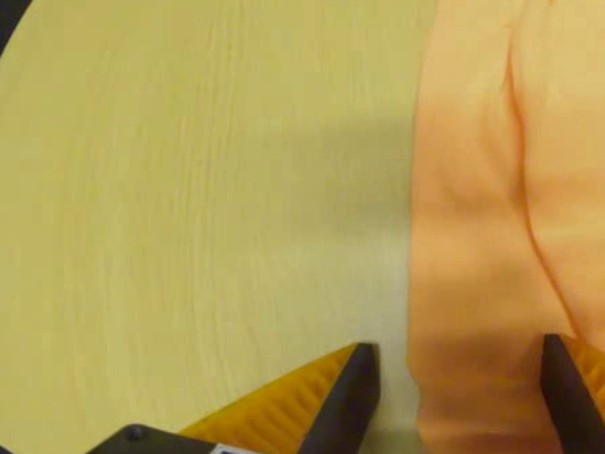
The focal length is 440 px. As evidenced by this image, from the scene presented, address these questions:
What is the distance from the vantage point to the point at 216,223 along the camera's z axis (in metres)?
0.211

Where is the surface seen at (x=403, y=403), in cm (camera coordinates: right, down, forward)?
(3.4, 8.2, 16.1)

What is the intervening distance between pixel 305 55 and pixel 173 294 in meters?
0.156

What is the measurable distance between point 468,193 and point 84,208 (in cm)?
22.2

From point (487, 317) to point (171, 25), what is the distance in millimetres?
281

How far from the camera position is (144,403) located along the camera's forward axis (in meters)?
0.205

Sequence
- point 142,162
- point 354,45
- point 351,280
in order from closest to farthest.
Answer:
point 351,280
point 354,45
point 142,162

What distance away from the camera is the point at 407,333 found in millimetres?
166

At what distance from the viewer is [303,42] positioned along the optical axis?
0.222 meters

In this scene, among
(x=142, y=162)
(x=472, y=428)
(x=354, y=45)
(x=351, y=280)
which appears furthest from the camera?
(x=142, y=162)

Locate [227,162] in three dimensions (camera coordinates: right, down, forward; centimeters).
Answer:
(-3.9, -3.5, 21.7)

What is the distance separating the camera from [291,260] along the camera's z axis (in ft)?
0.630

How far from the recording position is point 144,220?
22.8 centimetres

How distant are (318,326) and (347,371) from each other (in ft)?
0.135

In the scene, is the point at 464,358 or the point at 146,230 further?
the point at 146,230

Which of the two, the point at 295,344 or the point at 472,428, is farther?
the point at 295,344

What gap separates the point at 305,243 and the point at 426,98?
0.091 metres

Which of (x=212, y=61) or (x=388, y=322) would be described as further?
(x=212, y=61)

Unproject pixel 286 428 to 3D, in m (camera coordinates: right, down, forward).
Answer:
(-0.009, 0.062, 0.109)

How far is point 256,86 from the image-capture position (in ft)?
0.737

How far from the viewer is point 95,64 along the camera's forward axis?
289 mm

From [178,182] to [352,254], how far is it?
10.5cm

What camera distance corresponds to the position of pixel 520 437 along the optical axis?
0.136 m
